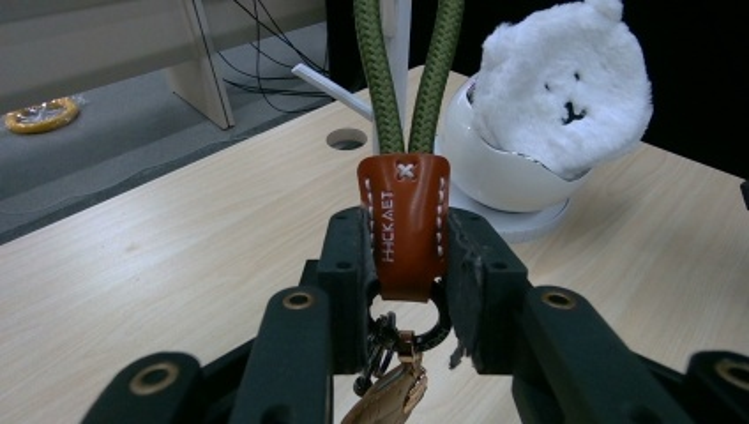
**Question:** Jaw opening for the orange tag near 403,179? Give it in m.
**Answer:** 0.019 m

